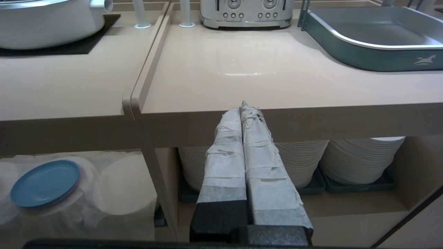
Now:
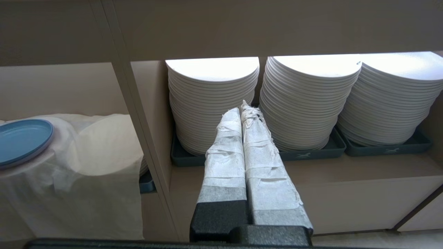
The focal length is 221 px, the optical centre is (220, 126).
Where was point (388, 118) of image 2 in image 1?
[359, 165]
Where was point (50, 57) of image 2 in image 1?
[98, 148]
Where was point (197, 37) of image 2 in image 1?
[204, 136]
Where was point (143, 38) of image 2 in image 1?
[166, 137]
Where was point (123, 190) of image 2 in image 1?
[140, 225]
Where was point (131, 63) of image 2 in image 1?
[155, 148]
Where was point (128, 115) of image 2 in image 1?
[141, 156]
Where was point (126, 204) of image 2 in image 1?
[142, 235]
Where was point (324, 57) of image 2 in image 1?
hidden
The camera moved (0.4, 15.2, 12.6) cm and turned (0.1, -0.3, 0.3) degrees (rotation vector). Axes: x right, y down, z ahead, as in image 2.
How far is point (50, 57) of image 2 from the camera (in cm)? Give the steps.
In image 1: (98, 148)
Lens distortion: small
Corrected for the turn = (98, 148) rotated by (-0.1, 0.3, -0.3) degrees = (100, 149)
Disparity in y = 149 - 57 = 92 px
Pixels from centre = 149 - 126 = 23 px
Depth = (focal length · move down - pixels from centre · move ahead) / disparity = (221 · 15.2 - 23 · 12.6) / 92 = (3359.2 - 289.8) / 92 = 3069.4 / 92 = 33.4 cm
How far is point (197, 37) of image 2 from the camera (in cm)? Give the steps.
In image 1: (204, 136)
Lens distortion: small
Corrected for the turn = (204, 136) rotated by (-0.1, 0.3, -0.3) degrees = (205, 136)
Disparity in y = 136 - 37 = 99 px
Pixels from centre = 136 - 126 = 10 px
Depth = (focal length · move down - pixels from centre · move ahead) / disparity = (221 · 15.2 - 10 · 12.6) / 99 = (3359.2 - 126) / 99 = 3233.2 / 99 = 32.7 cm
